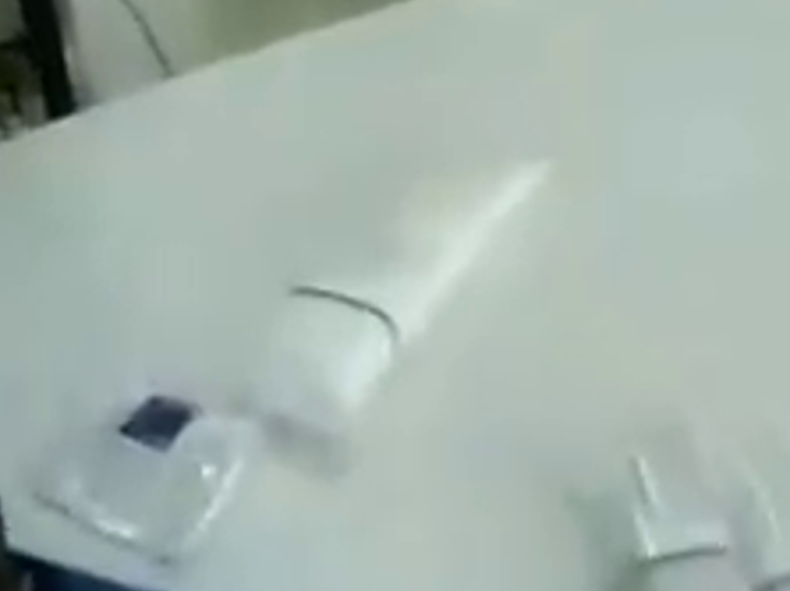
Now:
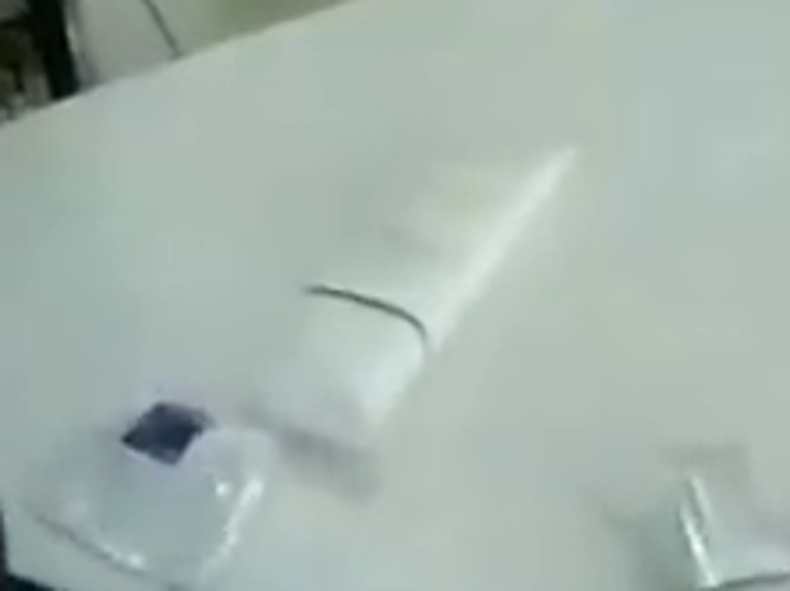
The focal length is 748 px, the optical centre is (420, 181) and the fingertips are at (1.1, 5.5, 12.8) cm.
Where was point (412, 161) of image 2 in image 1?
[394, 174]
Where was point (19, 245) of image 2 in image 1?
[18, 254]
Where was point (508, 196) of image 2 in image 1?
[480, 204]
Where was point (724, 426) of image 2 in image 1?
[678, 417]
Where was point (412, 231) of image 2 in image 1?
[392, 239]
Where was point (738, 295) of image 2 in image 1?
[699, 297]
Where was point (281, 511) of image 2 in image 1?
[260, 489]
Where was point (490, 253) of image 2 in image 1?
[460, 256]
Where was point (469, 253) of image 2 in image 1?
[440, 256]
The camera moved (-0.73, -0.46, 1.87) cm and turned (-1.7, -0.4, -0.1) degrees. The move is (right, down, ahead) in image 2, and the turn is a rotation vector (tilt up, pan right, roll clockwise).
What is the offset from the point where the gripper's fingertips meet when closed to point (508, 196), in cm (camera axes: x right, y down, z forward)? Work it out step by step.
In image 1: (480, 204)
Lens distortion: small
With the camera's turn undone = (480, 204) rotated by (1.7, 0.4, 0.1) degrees = (485, 182)
Shift in x = 485 - 508 = -23 px
Pixels from centre = 485 - 420 = 65 px
Depth = (focal length · move right - pixels from centre · move ahead) / shift = (748 · (-0.73) - 65 · 1.87) / (-23) = (-546.04 - 121.55) / (-23) = -667.59 / (-23) = 29.0 cm
Right of the camera = (x - centre x) · depth / focal length = (508 - 420) · 29.0 / 748 = 3.4 cm
Down from the camera = (y - centre y) · depth / focal length = (196 - 181) · 29.0 / 748 = 0.6 cm
Offset = (right, down, depth) - fingertips = (3.4, 0.6, 29.0) - (1.1, 5.5, 12.8) = (2.3, -4.9, 16.2) cm
If I closed now, would that point be between the fingertips? no
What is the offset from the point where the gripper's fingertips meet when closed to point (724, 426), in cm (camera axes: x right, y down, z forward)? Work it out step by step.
In image 1: (678, 417)
Lens distortion: too large to triangulate
Depth by eye ≈ 20.5 cm
Right of the camera ≈ 9.2 cm
Down from the camera ≈ 7.5 cm
Offset = (right, down, depth) - fingertips = (9.2, 7.5, 20.5) - (1.1, 5.5, 12.8) = (8.1, 2.0, 7.7) cm
If I closed now, would that point be between the fingertips? no
